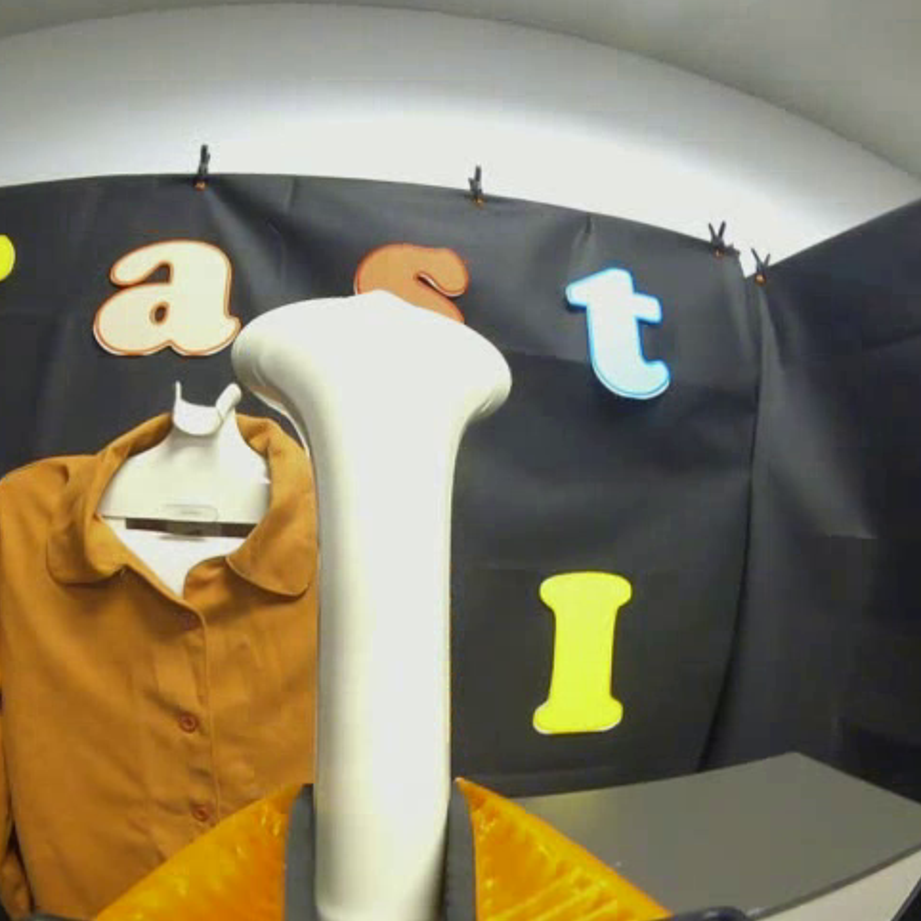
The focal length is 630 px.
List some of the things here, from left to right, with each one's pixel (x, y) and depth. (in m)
1. yellow letter: [176, 295], 0.905 m
2. white clothes hanger: [188, 499], 0.503 m
3. yellow letter: [585, 606], 0.987 m
4. blue white letter: [616, 314], 1.023 m

